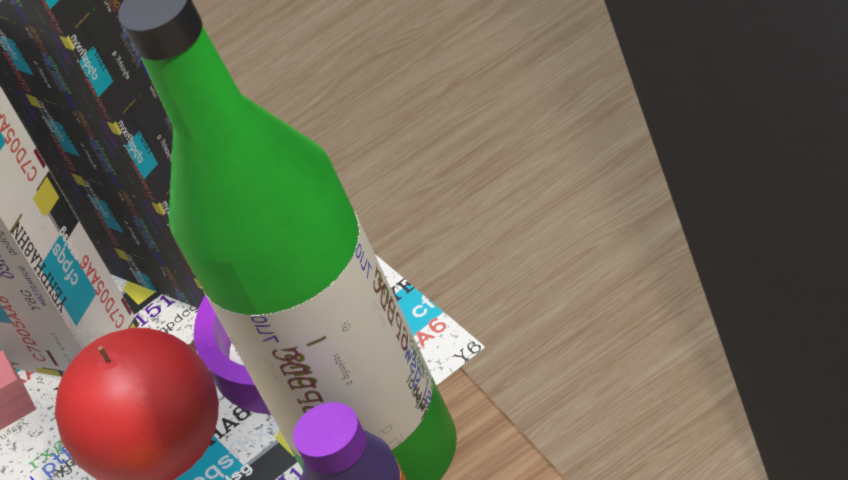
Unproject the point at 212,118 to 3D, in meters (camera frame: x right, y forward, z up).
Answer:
(-0.088, 1.064, 0.050)

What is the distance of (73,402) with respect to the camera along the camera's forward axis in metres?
1.236

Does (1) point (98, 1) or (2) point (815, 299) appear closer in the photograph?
(1) point (98, 1)

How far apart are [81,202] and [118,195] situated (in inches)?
1.71

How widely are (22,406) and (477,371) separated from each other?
1206mm

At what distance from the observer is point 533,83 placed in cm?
276.5

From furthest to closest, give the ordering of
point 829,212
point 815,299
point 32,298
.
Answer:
1. point 815,299
2. point 829,212
3. point 32,298

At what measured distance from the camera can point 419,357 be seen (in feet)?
3.925

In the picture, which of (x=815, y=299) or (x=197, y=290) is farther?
(x=815, y=299)

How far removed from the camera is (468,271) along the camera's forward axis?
2.604 m

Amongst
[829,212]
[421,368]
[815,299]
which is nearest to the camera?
[421,368]

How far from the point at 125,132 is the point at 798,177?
59.0 centimetres

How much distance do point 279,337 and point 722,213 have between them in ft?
2.656

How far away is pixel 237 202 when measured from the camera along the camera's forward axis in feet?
3.547

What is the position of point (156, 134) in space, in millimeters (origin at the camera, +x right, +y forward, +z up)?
(-132, 1267, 52)

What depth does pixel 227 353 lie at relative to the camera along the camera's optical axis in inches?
51.94

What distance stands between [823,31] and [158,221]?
17.14 inches

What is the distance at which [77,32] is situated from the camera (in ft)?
3.956

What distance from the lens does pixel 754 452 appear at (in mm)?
2340

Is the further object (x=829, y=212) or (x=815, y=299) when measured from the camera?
(x=815, y=299)

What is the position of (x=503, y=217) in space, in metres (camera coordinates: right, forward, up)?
(0.082, 2.641, 0.023)

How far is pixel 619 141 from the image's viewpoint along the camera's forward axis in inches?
104.92

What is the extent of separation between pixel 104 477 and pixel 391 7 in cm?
172.6
